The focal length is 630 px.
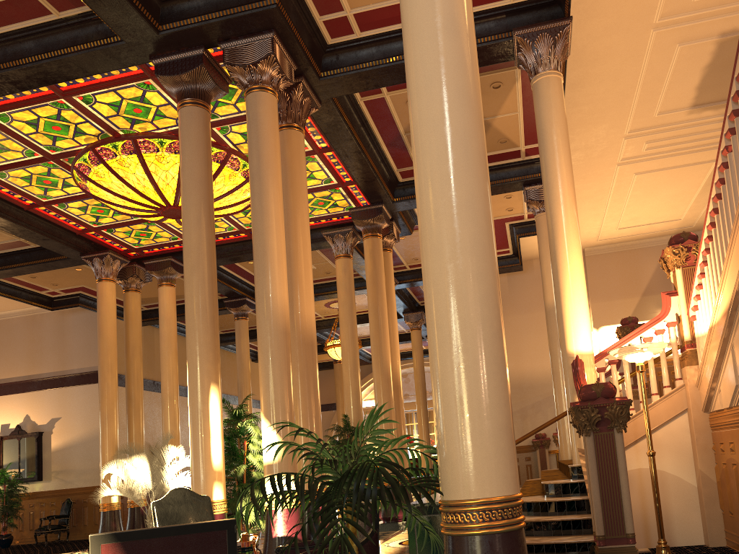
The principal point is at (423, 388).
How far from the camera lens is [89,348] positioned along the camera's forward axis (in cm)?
1664

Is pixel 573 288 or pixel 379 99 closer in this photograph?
pixel 573 288

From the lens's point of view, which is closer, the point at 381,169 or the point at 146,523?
the point at 381,169

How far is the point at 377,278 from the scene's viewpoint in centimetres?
1149

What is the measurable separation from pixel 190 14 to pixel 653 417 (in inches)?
256

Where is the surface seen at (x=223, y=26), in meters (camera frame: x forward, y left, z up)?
(6.67, 2.13, 3.85)

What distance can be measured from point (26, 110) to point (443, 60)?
786cm

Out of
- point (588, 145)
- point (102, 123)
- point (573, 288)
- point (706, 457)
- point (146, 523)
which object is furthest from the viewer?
point (146, 523)

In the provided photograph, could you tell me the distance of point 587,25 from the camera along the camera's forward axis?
25.7ft

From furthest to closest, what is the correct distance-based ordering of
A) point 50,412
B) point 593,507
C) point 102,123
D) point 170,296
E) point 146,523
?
point 50,412
point 170,296
point 146,523
point 102,123
point 593,507

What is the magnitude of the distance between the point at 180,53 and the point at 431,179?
18.7ft

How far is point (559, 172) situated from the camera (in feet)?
23.0

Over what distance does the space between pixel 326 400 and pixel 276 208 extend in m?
23.0

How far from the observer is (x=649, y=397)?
10.6m

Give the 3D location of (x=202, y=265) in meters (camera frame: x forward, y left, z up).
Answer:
(6.85, 2.38, 1.34)

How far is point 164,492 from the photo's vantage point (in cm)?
1278

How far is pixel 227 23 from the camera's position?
21.8 ft

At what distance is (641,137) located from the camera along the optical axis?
35.5 ft

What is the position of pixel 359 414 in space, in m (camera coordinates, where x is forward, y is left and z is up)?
(12.19, 1.16, -0.50)

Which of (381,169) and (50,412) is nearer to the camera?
(381,169)

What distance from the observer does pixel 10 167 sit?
953 centimetres

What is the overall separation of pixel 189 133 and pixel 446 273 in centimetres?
559

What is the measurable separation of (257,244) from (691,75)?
6817 millimetres
